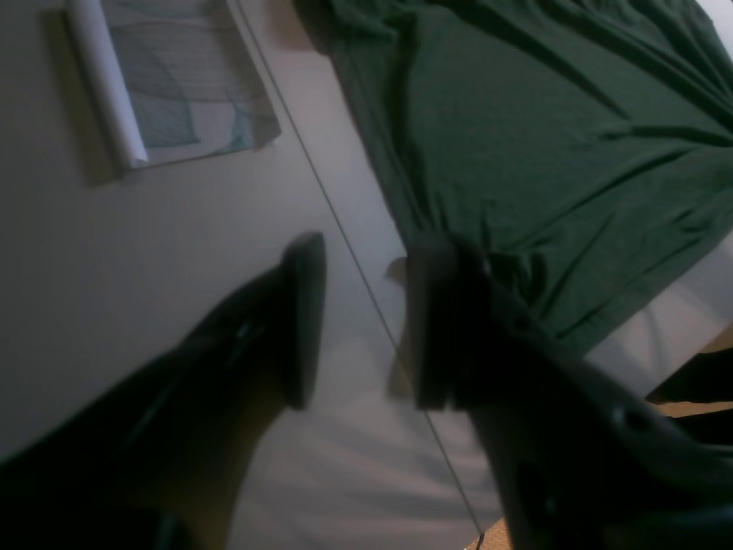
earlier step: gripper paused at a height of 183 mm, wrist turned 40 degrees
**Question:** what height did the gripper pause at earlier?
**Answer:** 183 mm

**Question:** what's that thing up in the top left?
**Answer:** it looks like a see-through, plastic-like sheet or packet with a pale rolled edge.

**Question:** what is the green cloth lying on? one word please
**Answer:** table

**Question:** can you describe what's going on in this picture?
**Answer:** a dark green piece of cloth, maybe a shirt, is spread out with some wrinkles on a pale table, and a see-through sheet or packet lies off to the left. two dark gripper fingers reach in from the bottom, and a bit of tan floor shows at the lower right.

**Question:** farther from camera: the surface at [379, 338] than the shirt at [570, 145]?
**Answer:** nope

